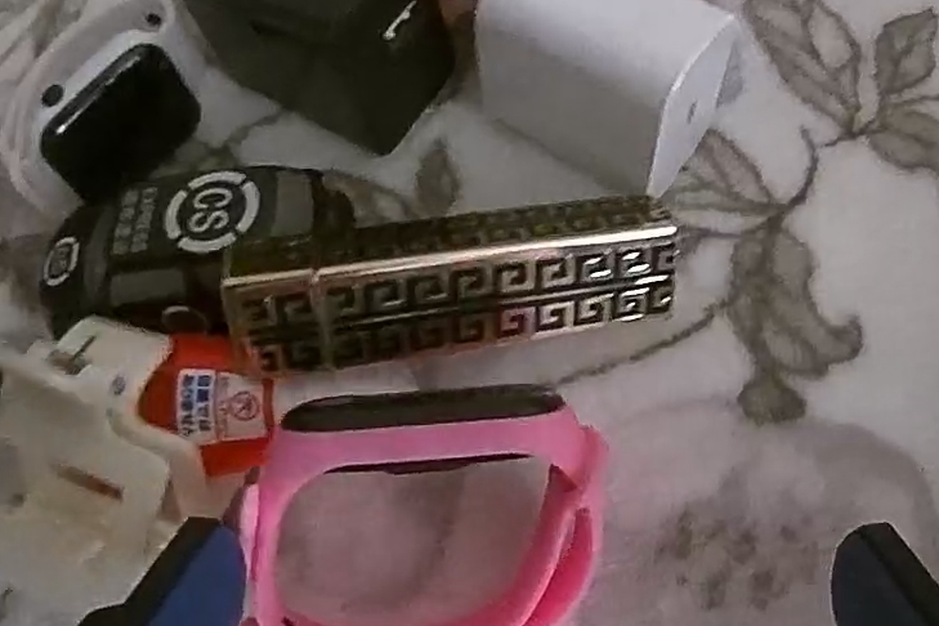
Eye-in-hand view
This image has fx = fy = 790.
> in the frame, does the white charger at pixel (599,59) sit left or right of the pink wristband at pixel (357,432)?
right
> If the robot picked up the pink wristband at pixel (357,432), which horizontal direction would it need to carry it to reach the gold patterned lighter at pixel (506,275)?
right
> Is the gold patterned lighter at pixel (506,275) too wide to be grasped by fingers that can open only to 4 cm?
No
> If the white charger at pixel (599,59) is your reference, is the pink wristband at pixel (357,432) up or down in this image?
down
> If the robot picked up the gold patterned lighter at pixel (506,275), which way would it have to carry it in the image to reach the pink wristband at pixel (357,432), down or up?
down
